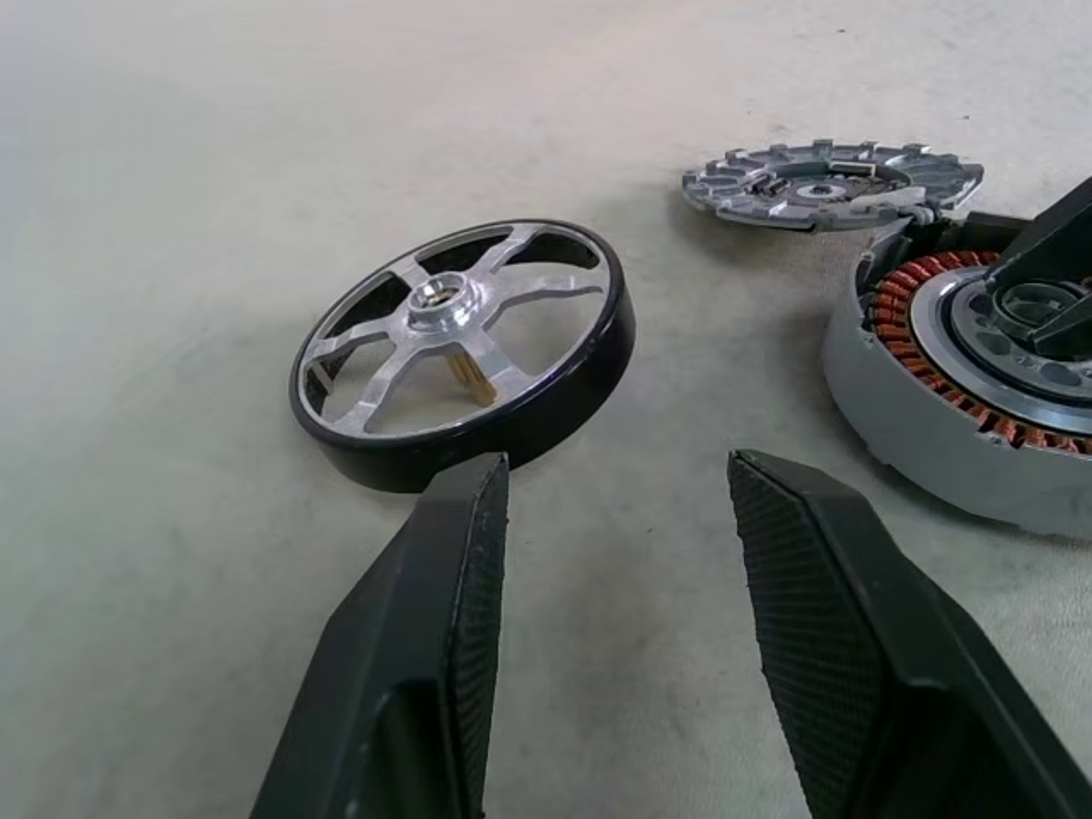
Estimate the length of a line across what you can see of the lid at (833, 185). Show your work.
True size ~ 8.5 cm
Edges: (683, 185), (978, 185)
Size in the image = 978 - 683 = 295 px
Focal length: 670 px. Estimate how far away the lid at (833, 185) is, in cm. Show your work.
Distance = focal length * true size / size in the image = 670 * 8.5 / 295 = 19.3 cm
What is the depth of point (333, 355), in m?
0.17
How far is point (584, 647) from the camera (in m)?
0.13
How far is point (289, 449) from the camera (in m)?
0.17
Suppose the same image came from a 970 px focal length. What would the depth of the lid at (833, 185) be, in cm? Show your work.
Distance = focal length * true size / size in the image = 970 * 8.5 / 295 = 27.9 cm
